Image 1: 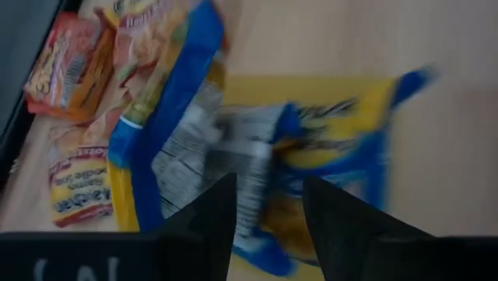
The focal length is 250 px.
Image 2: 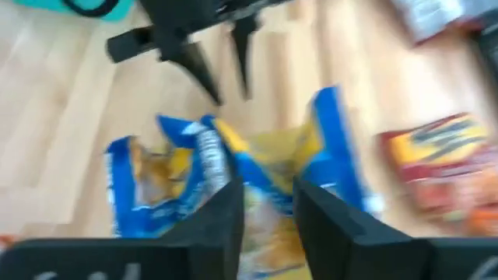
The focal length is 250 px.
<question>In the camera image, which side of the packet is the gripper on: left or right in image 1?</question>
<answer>right</answer>
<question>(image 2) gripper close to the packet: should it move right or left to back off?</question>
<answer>left</answer>
